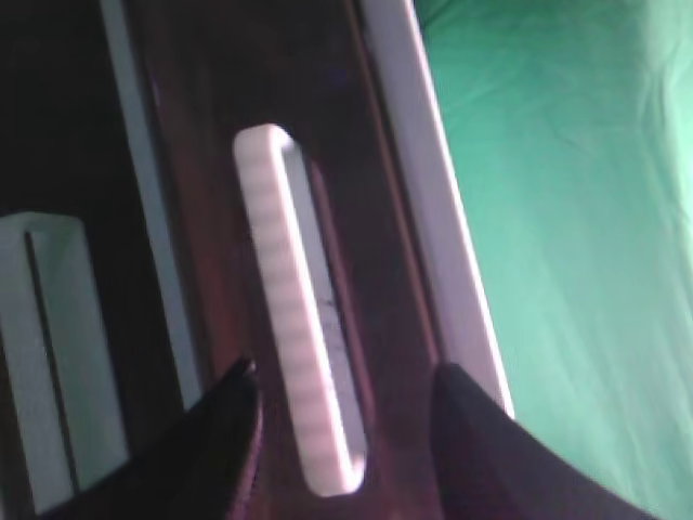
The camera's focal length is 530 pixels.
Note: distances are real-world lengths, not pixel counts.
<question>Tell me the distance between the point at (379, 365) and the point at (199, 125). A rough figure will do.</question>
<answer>10 centimetres</answer>
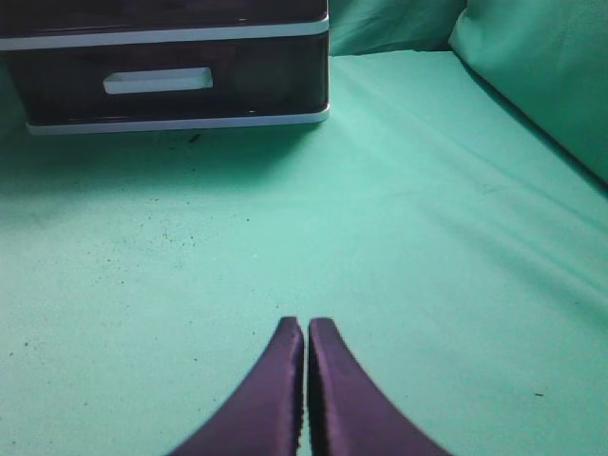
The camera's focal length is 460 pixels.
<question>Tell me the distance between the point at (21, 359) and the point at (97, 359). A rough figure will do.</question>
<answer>5 centimetres</answer>
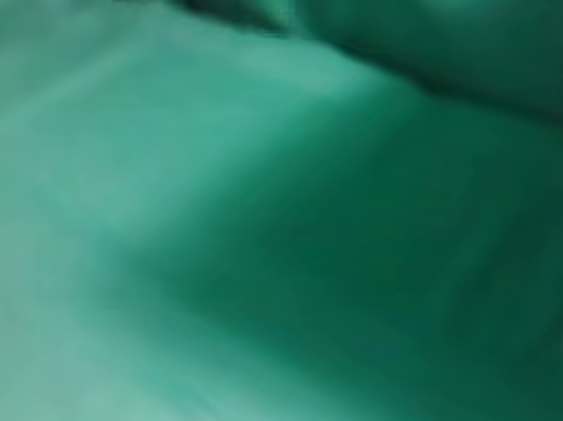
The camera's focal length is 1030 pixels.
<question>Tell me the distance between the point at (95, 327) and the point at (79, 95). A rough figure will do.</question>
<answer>30 centimetres</answer>
